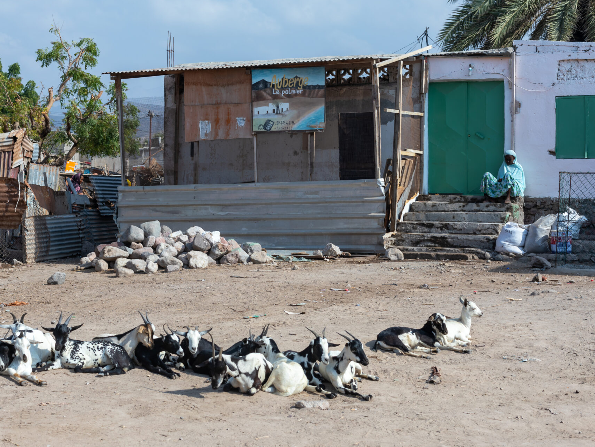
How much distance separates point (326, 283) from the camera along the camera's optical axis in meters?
10.3

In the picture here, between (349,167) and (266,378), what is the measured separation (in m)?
9.85

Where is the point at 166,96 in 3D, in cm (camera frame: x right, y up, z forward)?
(-284, 276, 1566)

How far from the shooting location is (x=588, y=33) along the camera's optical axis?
671 inches

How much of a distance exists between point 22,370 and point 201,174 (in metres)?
10.6

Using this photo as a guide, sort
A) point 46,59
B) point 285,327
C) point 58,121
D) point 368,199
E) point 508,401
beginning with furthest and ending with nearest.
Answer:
point 58,121 > point 46,59 > point 368,199 > point 285,327 > point 508,401

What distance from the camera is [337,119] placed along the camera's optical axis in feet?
48.8

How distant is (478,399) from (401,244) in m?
7.79

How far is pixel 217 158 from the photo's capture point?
15823 millimetres

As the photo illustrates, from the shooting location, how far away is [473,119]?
1427 cm

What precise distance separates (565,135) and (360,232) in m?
4.38

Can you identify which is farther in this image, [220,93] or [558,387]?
[220,93]

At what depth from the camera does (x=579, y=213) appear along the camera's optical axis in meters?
13.2

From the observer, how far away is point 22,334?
5.59m

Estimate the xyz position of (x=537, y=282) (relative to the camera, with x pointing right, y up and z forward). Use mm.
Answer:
(3274, -796, 9941)

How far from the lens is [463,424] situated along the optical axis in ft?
15.8

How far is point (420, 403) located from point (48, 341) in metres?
2.94

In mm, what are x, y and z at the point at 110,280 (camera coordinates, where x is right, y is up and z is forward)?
(-2820, -854, 10973)

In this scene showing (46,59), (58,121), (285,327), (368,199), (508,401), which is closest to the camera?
(508,401)

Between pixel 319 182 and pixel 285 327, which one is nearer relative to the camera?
pixel 285 327

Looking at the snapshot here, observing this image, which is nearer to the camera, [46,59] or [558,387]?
[558,387]

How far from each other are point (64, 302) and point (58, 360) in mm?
3400

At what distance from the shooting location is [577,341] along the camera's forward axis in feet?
22.4
